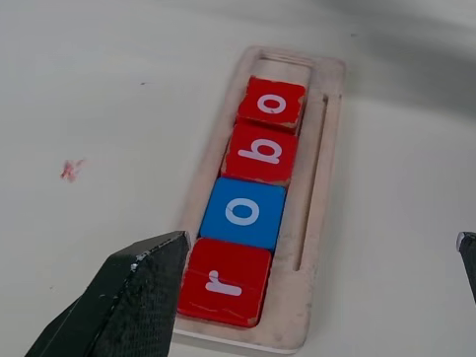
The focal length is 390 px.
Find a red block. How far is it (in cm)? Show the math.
Location: (225, 278)
Edges: (216, 321), (232, 243)
Size in pixels = sqrt((232 - 216)**2 + (321 - 243)**2) = 80 px
True size ~ 3.1 cm
Depth = focal length * true size / size in pixels = 390 * 3.1 / 80 = 15.1 cm
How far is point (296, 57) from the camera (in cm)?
22.3
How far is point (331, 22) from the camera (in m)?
0.247
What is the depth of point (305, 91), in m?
0.206
